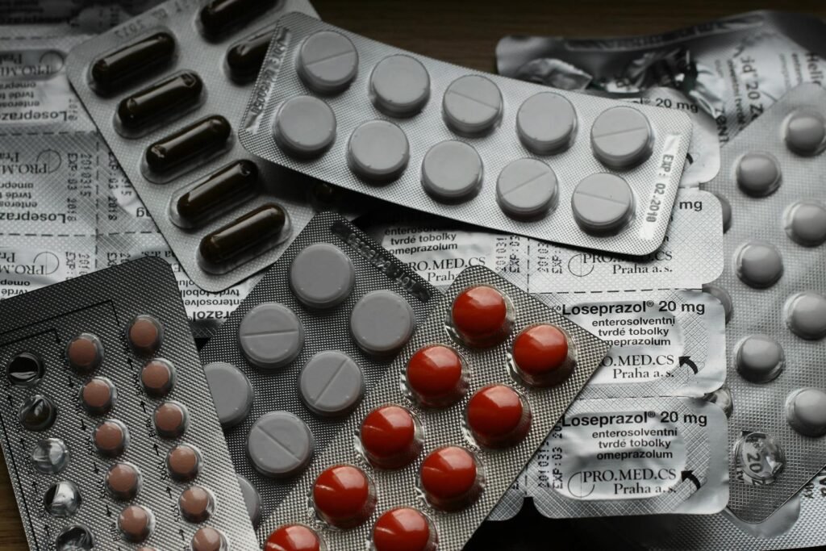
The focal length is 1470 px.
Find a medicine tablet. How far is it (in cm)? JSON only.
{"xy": [229, 392], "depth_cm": 29.3}
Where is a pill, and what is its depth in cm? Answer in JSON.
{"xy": [132, 61], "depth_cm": 30.9}
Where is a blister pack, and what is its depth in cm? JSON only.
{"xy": [467, 142], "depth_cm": 30.3}
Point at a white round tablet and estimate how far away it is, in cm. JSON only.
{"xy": [270, 336], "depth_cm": 29.6}
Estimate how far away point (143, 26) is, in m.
0.315
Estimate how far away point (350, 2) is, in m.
0.326
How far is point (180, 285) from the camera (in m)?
0.303
